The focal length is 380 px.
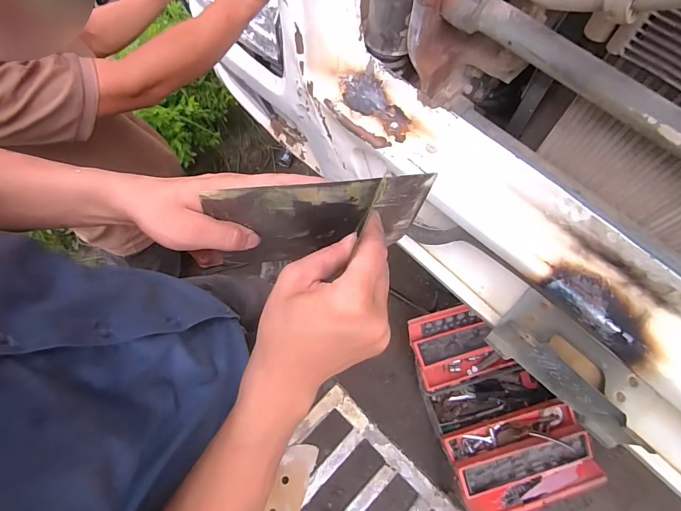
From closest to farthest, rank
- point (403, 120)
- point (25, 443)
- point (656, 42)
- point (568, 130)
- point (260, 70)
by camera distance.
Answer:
point (25, 443) < point (656, 42) < point (568, 130) < point (403, 120) < point (260, 70)

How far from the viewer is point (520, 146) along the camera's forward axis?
2.041 ft

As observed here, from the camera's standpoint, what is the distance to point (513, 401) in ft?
4.565

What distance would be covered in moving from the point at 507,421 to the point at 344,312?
1.279 meters

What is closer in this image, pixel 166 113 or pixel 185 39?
pixel 185 39

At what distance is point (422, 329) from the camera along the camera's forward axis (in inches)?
53.52

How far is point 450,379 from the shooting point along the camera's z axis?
4.450 feet

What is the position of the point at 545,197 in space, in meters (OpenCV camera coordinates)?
(0.304, -0.086, 0.569)

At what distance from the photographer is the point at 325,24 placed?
0.662m

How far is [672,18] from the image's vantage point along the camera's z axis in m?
0.375

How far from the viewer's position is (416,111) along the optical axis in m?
0.644

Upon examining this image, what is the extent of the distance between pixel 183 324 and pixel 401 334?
4.188 feet

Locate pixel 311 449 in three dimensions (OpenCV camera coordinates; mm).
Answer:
(-41, 278, 553)

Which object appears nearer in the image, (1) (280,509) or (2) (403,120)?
(1) (280,509)

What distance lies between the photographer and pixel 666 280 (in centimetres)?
51.3

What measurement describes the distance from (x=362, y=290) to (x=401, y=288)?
1382 mm

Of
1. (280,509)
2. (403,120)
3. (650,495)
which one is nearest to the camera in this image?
(280,509)

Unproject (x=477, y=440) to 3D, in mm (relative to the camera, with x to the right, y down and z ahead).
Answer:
(461, 623, 1298)

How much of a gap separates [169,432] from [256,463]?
4.89 inches

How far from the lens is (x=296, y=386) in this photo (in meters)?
0.272

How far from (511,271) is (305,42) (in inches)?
24.06

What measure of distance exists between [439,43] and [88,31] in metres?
0.770

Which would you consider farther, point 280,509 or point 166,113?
point 166,113
